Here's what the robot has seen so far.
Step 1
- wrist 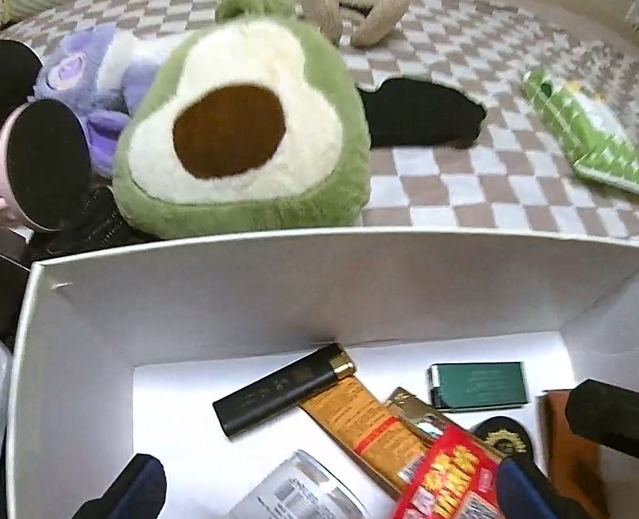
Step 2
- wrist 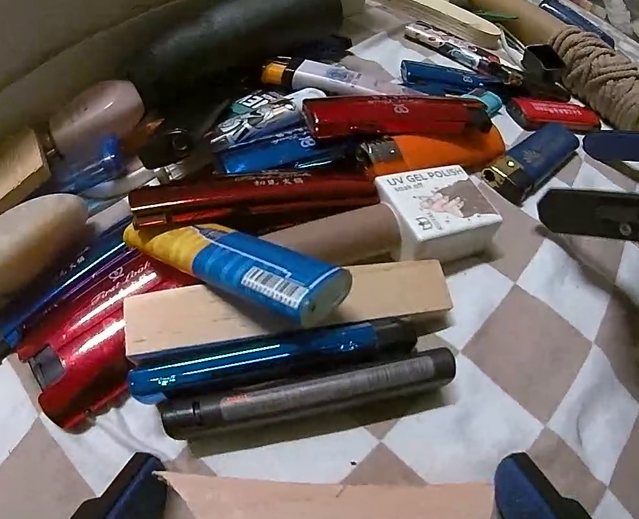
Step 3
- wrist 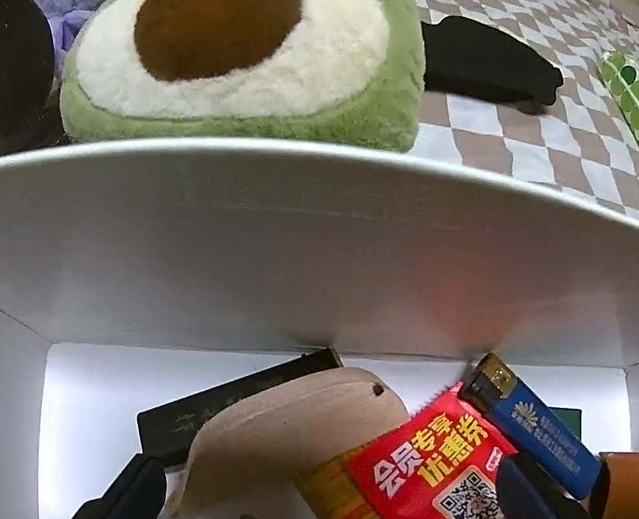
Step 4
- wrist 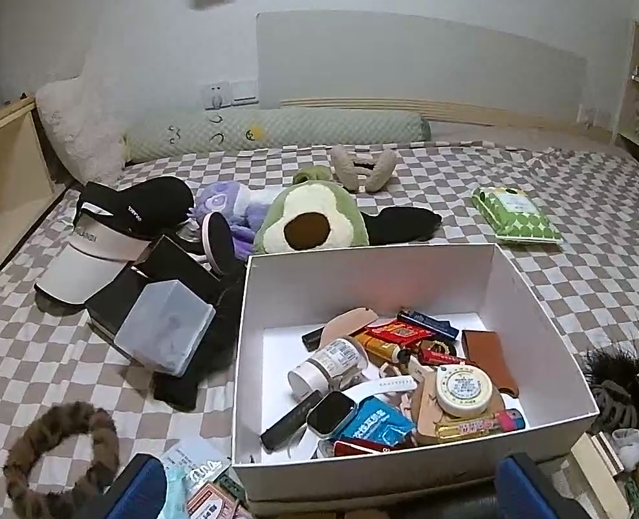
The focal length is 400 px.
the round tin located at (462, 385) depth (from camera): 0.326 meters.
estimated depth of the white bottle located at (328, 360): 0.406 meters.
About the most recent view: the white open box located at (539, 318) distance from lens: 0.371 meters.
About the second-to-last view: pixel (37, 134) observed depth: 0.176 meters.
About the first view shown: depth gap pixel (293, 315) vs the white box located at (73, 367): 0.048 meters.
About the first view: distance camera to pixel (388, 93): 0.364 meters.
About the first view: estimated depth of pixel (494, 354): 0.242 meters.
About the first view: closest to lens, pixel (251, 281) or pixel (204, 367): Pixel (251, 281).
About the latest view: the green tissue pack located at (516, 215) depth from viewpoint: 0.675 meters.
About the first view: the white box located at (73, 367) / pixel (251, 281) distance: 0.085 meters.
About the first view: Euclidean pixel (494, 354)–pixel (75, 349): 0.243 meters.
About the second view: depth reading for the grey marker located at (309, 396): 0.094 meters.
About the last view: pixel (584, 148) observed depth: 1.181 meters.
